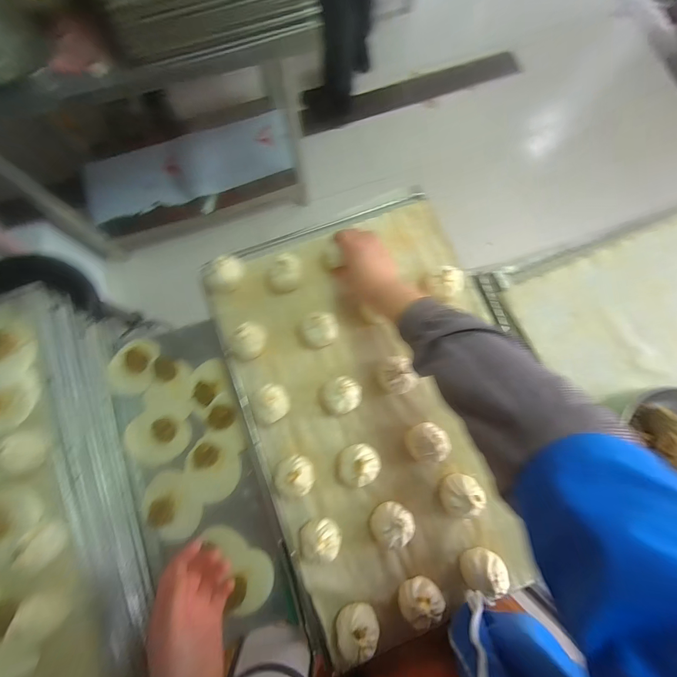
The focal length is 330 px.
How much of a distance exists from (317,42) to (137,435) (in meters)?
1.551

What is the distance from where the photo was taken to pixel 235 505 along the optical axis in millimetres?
543

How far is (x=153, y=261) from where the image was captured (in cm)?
137.5

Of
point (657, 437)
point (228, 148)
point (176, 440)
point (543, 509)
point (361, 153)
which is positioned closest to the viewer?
point (543, 509)

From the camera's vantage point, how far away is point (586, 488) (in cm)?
18.7

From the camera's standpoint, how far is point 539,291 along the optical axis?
0.499 meters

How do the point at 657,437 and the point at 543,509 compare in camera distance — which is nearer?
the point at 543,509

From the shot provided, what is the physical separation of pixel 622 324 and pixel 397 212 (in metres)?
0.382

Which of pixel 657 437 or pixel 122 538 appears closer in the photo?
pixel 657 437

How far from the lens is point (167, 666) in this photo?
11.74 inches

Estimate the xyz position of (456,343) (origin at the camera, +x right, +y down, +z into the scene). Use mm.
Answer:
(112, 5, 311)

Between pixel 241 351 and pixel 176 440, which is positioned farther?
pixel 176 440

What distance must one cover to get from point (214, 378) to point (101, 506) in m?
0.230

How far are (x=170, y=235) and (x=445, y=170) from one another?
1599 mm

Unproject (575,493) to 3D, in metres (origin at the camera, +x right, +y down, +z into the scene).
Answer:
(0.135, 0.088, 0.187)

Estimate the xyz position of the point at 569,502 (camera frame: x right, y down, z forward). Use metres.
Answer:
(0.130, 0.093, 0.185)

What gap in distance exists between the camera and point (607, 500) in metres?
0.175

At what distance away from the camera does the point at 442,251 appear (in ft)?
1.774

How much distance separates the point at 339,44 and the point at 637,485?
1737mm

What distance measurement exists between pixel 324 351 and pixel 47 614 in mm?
460

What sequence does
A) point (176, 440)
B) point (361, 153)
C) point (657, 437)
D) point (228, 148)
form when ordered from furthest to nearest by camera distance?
point (361, 153), point (228, 148), point (176, 440), point (657, 437)

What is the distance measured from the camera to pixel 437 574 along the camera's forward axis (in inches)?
17.46

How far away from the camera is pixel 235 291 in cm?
50.4
